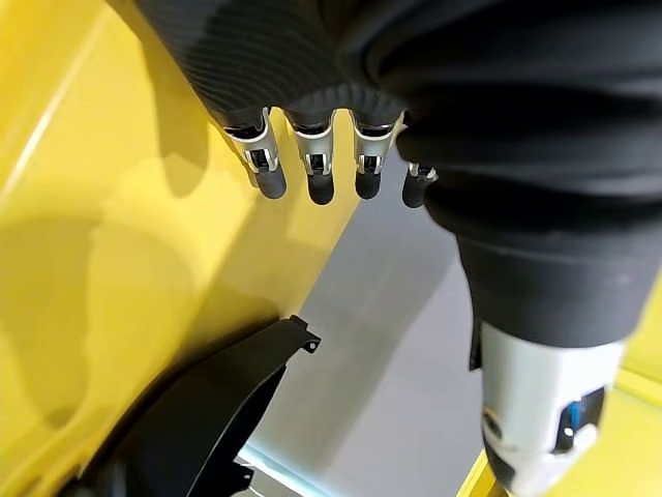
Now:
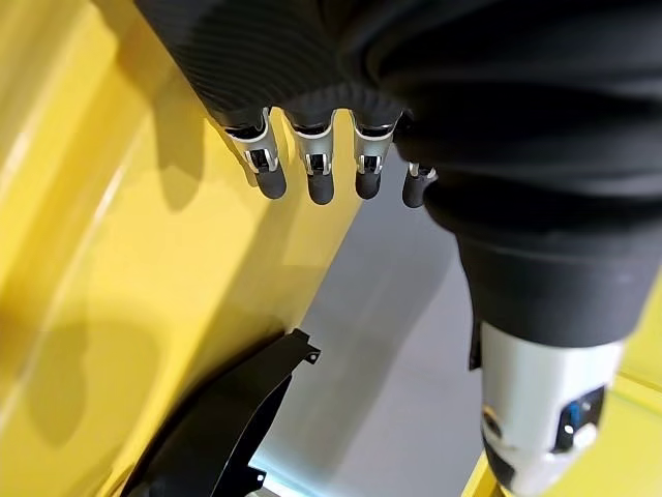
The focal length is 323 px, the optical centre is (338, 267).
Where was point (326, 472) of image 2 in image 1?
[320, 462]
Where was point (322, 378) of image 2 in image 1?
[319, 367]
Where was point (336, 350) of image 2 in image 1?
[334, 341]
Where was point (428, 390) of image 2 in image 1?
[426, 384]
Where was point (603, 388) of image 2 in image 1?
on the gripper
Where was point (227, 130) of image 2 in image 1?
on the gripper
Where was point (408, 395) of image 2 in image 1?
[405, 388]
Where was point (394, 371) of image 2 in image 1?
[392, 364]
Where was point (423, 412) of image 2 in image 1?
[420, 406]
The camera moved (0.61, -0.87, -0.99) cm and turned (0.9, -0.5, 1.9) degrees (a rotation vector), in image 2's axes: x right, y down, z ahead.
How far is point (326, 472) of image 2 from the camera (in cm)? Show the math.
Same point in image 1: (320, 462)
Lens distortion: small
Without the rotation = (320, 462) rotated by (-0.9, 0.5, -1.9) degrees = (329, 469)
Shift in x = 329 - 326 = 3 px, too small to triangulate
Depth ≈ 58.2 cm
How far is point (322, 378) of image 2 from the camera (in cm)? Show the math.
Same point in image 1: (319, 367)
Lens distortion: small
Without the rotation = (319, 367) rotated by (-0.9, 0.5, -1.9) degrees = (325, 373)
Shift in y = 373 - 378 = -5 px, too small to triangulate
Depth ≈ 57.5 cm
